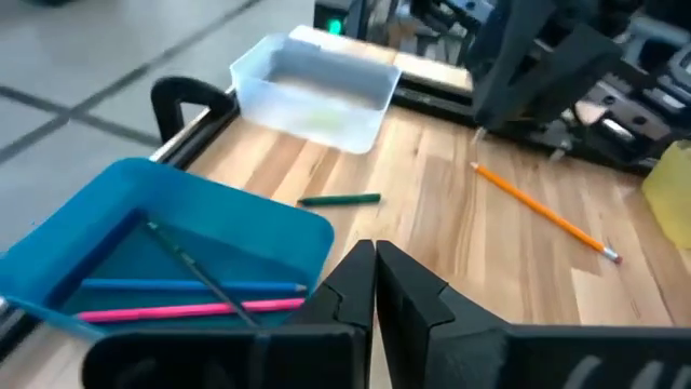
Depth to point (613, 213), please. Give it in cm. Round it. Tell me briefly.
Looking through the camera, point (613, 213) is about 42 centimeters away.

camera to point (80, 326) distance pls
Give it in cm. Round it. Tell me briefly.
In this image, the depth of point (80, 326) is roughly 21 centimeters.

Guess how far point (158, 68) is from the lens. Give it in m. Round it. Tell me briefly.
From where the picture was taken, point (158, 68) is about 2.08 meters away.

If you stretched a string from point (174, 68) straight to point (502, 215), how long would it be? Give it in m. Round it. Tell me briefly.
Between point (174, 68) and point (502, 215), the distance is 2.25 meters.

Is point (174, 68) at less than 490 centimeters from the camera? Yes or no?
Yes.

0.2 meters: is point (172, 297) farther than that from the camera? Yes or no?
Yes.

